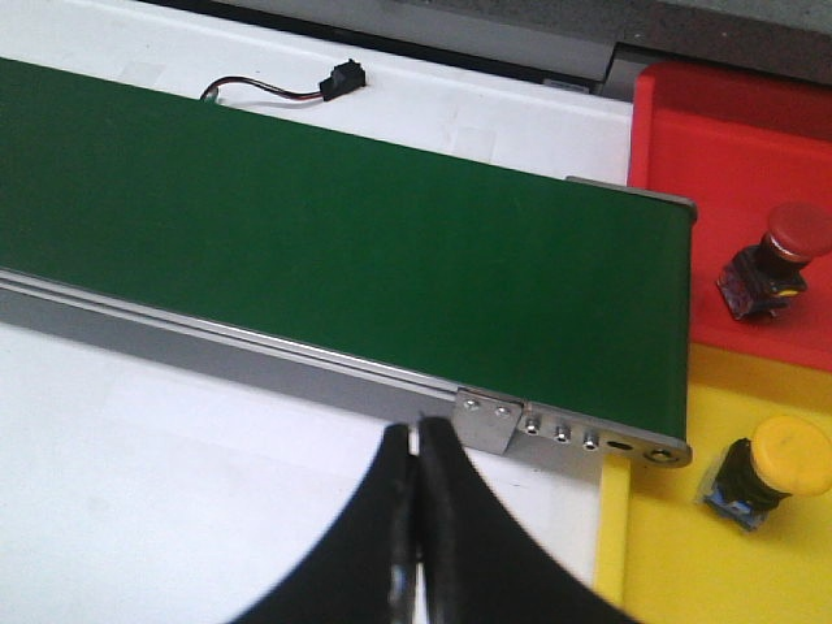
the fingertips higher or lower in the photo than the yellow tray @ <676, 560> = Higher.
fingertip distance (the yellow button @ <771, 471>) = 24.2 cm.
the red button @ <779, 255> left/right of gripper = Right.
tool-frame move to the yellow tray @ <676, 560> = Right 13.4 cm, down 17.7 cm, forward 17.1 cm.
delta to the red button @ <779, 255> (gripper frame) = Right 20.5 cm, down 3.7 cm, forward 25.8 cm.
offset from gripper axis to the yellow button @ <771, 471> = Right 15.8 cm, down 10.5 cm.
